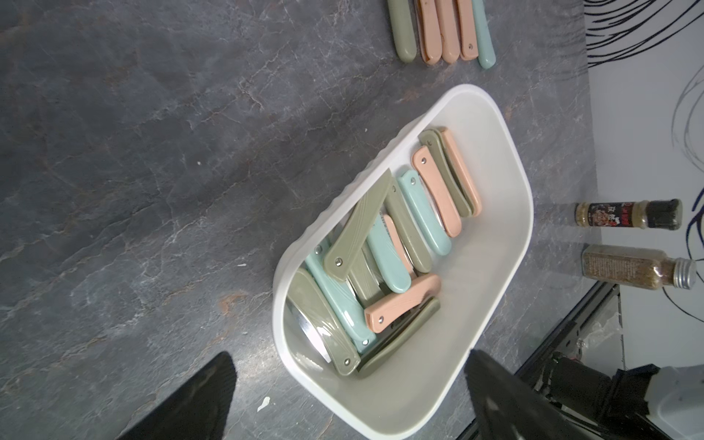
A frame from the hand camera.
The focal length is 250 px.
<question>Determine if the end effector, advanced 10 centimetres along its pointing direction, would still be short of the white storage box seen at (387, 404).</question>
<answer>No.</answer>
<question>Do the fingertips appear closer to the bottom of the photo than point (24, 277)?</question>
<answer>Yes.</answer>
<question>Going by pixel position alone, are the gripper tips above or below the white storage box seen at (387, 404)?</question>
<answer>Above.</answer>
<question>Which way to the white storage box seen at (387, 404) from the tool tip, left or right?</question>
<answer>Right.</answer>
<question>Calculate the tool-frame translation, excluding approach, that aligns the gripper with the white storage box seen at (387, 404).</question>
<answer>Right by 3.1 centimetres, down by 12.4 centimetres.</answer>
